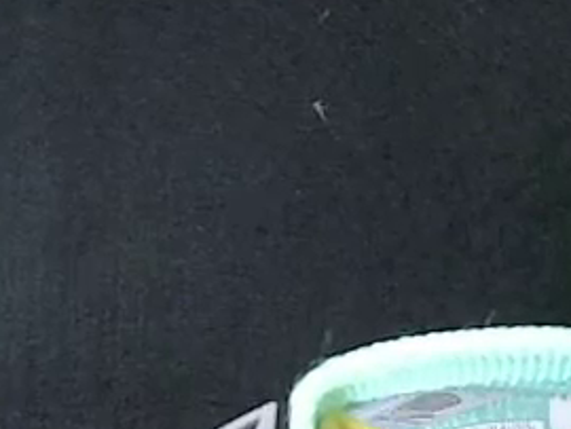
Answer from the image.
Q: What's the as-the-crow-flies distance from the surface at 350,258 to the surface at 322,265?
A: Somewhere around 0.009 m.
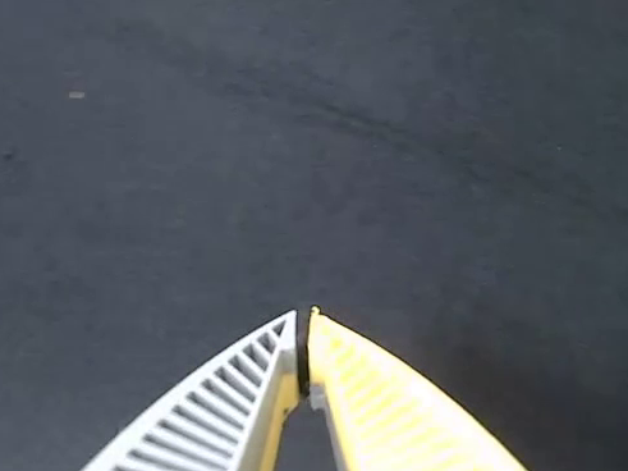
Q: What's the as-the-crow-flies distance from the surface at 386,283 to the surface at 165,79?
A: Somewhere around 0.117 m.
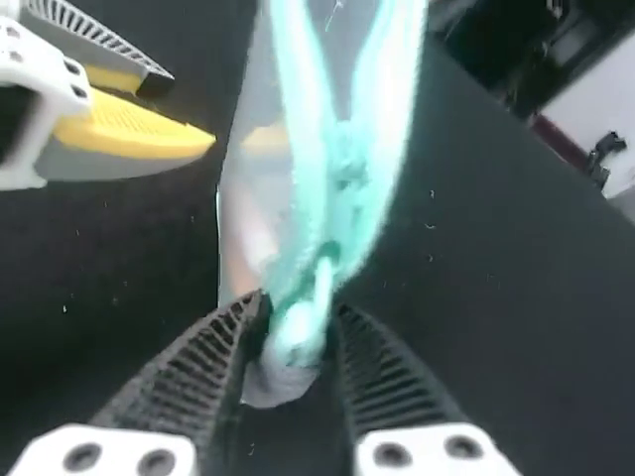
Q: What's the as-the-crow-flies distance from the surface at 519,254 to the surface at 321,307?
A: Somewhere around 0.310 m.
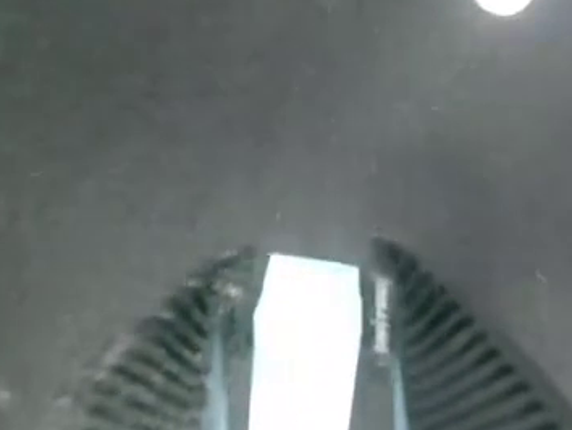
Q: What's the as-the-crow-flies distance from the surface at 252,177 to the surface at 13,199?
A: Somewhere around 0.052 m.
